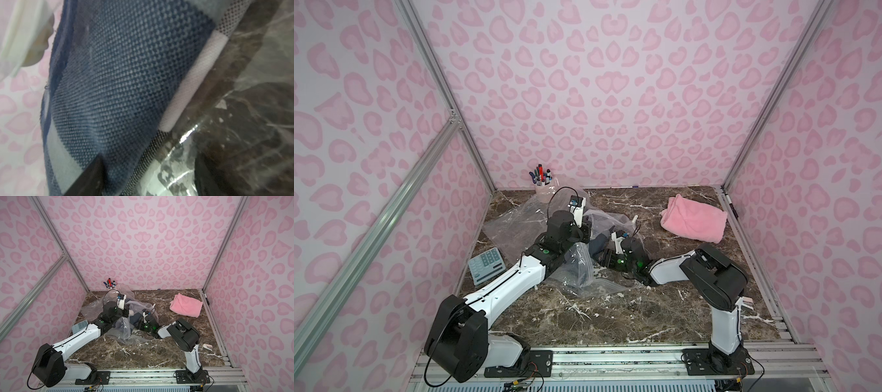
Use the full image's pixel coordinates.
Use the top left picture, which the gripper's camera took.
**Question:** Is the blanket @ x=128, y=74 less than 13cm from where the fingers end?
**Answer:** yes

